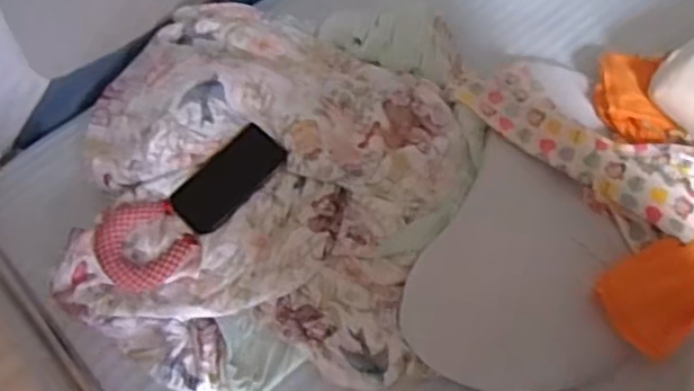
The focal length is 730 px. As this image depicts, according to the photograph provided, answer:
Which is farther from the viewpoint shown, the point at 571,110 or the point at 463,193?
the point at 571,110

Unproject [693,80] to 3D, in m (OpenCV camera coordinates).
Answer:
(0.514, -0.170, 1.064)

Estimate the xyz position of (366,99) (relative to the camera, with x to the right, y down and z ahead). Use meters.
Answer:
(0.026, -0.132, 1.006)

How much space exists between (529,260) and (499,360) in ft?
0.421

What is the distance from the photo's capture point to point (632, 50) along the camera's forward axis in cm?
121.8

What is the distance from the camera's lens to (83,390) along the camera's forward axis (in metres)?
0.932

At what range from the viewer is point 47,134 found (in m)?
1.144

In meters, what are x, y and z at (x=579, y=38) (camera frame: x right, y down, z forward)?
(0.395, -0.266, 1.224)

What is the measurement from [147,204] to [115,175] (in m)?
0.068

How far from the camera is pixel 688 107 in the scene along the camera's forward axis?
1.049 m

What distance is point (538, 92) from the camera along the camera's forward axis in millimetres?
1106

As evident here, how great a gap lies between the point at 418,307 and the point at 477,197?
0.566 ft

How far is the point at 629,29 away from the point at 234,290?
0.806m

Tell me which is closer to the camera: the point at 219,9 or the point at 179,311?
the point at 179,311

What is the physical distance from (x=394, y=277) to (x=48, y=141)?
557 millimetres

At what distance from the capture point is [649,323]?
0.888 meters

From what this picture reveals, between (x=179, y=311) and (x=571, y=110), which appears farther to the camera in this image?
(x=571, y=110)

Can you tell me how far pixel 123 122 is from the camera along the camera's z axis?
104.5 cm

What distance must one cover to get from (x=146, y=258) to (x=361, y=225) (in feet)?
0.912

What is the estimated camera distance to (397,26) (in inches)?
43.33

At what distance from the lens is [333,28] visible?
1.114 meters
